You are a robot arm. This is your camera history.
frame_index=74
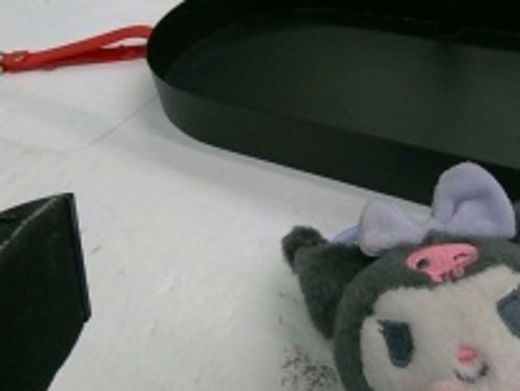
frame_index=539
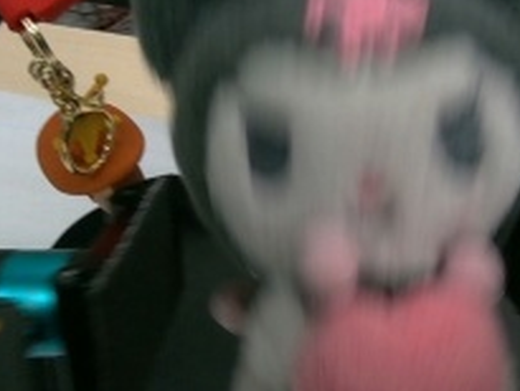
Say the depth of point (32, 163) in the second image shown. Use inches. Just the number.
13.7
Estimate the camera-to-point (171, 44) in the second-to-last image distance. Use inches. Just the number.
13.0
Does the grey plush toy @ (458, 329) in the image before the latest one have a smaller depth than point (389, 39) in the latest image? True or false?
false
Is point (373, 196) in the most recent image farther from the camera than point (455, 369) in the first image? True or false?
false
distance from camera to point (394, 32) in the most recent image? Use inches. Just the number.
2.7
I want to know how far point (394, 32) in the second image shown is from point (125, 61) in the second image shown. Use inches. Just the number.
14.6
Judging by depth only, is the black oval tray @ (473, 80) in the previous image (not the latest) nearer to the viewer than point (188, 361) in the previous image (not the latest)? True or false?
false
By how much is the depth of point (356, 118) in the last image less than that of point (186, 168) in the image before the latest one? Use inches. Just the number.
7.8
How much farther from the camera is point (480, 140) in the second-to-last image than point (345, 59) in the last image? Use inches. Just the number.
7.0
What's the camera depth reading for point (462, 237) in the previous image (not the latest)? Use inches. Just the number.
6.0
